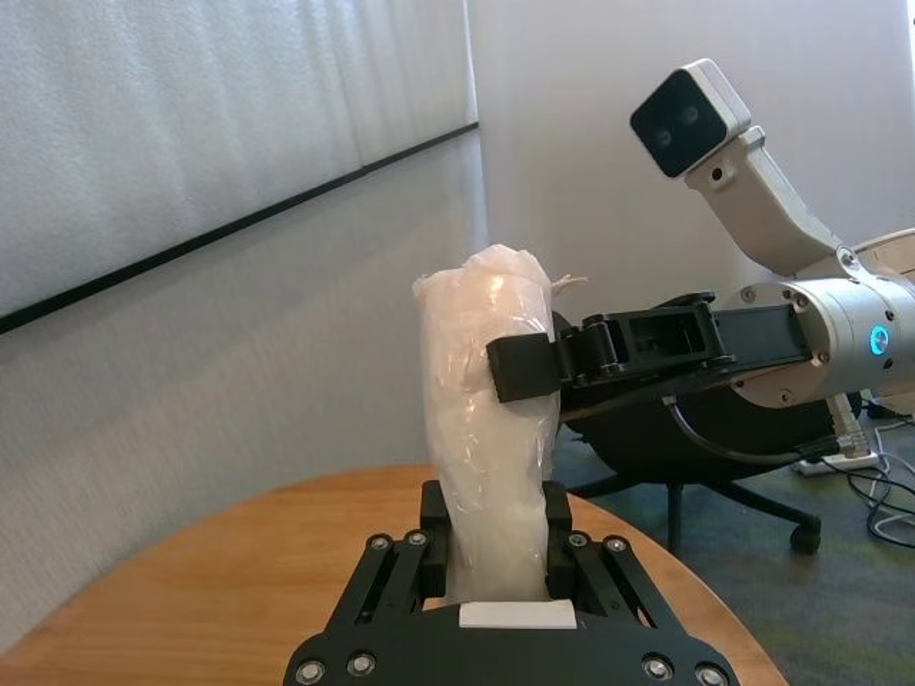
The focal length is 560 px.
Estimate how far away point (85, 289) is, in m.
0.470
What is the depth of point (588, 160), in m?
1.150
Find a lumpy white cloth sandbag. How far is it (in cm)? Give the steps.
Pixel: (491, 446)
Edges: (427, 429), (557, 419)
Apparent size = √((557 - 427)² + (429 - 419)²) = 130 px
Real size ≈ 3.6 cm
Depth = focal length · real size / apparent size = 560 · 3.6 / 130 = 15.5 cm
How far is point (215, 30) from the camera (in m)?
0.577
